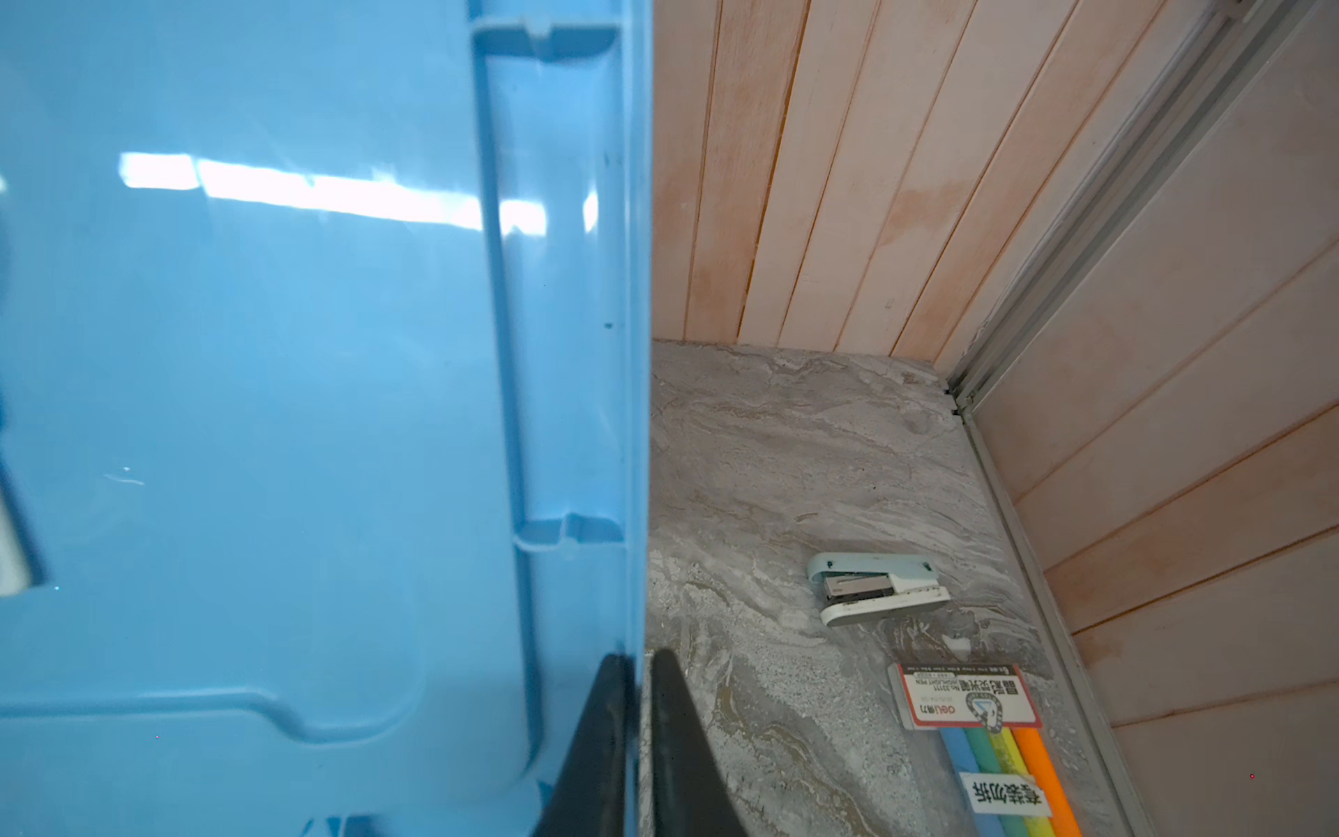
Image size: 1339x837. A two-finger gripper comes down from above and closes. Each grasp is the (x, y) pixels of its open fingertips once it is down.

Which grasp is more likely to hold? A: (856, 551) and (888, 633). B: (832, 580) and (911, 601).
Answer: A

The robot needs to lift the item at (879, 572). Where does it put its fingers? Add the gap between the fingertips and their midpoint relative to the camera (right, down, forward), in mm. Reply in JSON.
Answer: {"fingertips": [[845, 644], [870, 549]], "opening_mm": 87, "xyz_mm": [188, 146, 394]}

